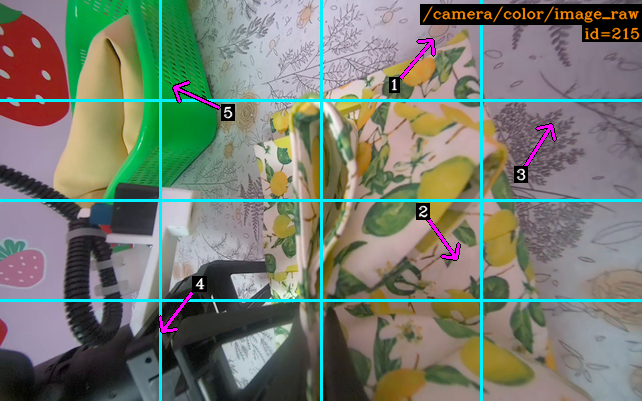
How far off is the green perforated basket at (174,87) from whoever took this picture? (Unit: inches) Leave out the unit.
10.1
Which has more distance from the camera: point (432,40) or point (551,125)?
point (432,40)
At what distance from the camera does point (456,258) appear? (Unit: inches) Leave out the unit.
5.2
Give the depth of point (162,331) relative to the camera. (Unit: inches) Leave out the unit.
5.3
